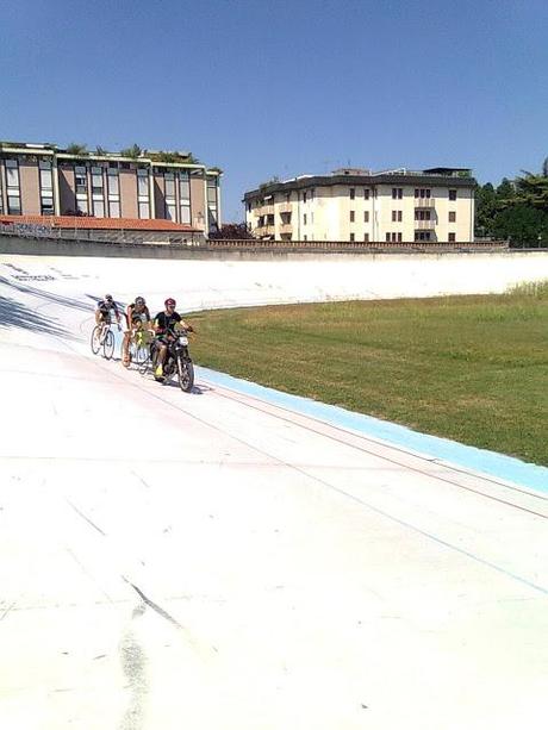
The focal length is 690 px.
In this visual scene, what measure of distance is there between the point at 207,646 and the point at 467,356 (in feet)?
52.2

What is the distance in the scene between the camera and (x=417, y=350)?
20.3m

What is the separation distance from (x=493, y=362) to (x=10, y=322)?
13713 mm

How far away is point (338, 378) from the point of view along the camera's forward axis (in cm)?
1517

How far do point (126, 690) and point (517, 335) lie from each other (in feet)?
77.7

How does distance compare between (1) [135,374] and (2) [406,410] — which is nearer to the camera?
(2) [406,410]

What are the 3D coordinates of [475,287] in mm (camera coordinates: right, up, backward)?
(17593, 6747, -59844)

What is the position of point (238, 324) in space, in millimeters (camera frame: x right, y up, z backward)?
(-1569, 1808, -30656)

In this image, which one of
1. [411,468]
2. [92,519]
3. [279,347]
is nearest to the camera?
[92,519]

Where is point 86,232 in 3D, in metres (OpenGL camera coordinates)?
(-14.83, 10.45, -54.28)

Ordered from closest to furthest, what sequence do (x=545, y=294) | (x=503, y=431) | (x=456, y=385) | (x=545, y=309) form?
(x=503, y=431) → (x=456, y=385) → (x=545, y=309) → (x=545, y=294)

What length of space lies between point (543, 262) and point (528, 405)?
58265 mm

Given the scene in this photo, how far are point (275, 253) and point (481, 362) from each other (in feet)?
129

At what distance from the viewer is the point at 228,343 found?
75.6 feet

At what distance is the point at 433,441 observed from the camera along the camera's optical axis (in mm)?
9344

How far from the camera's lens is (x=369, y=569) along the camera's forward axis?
16.3 ft

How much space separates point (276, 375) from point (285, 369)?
1.02m

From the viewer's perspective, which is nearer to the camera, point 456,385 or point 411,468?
point 411,468

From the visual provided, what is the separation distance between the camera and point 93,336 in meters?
18.1

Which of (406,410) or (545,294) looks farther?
(545,294)

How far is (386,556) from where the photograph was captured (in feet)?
17.1

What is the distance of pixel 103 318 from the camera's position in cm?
1761

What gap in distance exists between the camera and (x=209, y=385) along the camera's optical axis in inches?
559
